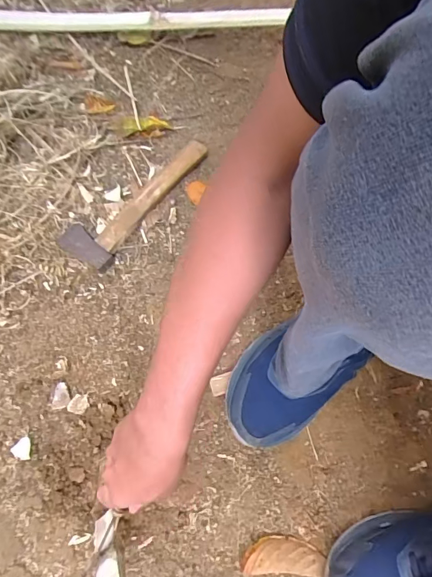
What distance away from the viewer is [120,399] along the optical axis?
1.793ft

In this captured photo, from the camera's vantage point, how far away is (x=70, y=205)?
2.101 feet

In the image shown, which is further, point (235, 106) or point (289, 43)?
point (235, 106)

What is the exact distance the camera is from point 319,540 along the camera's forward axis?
0.479 m

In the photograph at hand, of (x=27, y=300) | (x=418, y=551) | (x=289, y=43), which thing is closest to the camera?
(x=289, y=43)

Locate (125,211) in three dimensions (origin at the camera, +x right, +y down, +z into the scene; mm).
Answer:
(-141, -120, 635)

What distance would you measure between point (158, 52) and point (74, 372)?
2.087ft

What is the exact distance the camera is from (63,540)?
488 millimetres

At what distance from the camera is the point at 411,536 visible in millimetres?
433

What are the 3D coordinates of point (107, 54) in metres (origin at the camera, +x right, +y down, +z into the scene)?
(-0.216, -0.464, 0.807)

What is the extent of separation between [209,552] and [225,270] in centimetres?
36.7

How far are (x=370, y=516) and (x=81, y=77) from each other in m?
0.853

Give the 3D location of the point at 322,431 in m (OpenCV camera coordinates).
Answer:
(0.138, 0.185, 0.527)

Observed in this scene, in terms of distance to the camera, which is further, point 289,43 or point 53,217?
point 53,217

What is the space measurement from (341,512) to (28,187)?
633mm

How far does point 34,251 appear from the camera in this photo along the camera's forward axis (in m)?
0.617

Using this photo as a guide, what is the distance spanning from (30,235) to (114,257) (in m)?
0.128

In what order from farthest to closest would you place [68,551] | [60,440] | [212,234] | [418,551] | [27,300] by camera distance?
[27,300], [60,440], [68,551], [418,551], [212,234]

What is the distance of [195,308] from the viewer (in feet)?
1.036

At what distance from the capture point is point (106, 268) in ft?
1.984

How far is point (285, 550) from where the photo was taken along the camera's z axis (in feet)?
1.530

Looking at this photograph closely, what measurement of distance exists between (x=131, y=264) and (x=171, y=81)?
39.2 cm

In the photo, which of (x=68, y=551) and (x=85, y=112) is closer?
(x=68, y=551)
